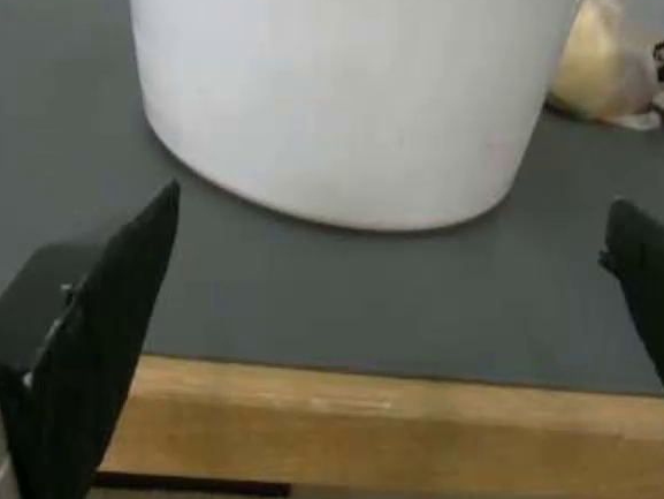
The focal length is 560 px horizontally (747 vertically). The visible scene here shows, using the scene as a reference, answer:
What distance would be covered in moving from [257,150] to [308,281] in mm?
41

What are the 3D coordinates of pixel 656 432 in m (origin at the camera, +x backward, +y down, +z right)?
(-0.168, 0.042, 0.100)

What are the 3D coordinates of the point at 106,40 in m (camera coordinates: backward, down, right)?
(-0.325, -0.092, -0.132)

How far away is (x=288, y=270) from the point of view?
19.1 centimetres

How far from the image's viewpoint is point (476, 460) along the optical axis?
0.17 meters

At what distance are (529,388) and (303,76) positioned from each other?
10.3 centimetres

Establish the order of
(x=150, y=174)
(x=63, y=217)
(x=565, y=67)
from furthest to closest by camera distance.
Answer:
(x=565, y=67)
(x=150, y=174)
(x=63, y=217)

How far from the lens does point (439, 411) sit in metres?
0.16

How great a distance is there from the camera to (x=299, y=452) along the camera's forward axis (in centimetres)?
16.0

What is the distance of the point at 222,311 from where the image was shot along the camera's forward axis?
17.1cm

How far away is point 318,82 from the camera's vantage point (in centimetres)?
18.0

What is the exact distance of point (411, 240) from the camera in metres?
0.22

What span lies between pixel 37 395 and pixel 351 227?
0.14 meters

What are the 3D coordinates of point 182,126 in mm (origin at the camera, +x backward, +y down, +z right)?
(-216, -36, -57)

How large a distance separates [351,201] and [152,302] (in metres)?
0.10

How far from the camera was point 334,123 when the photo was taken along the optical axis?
0.614ft

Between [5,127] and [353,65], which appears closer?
[353,65]

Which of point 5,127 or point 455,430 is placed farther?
point 5,127

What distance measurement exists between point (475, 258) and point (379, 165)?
5.1 centimetres

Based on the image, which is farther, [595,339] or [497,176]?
[497,176]

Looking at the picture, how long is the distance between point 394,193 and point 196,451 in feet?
0.31

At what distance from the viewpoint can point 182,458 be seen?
0.524 ft

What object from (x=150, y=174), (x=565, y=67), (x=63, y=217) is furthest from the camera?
(x=565, y=67)
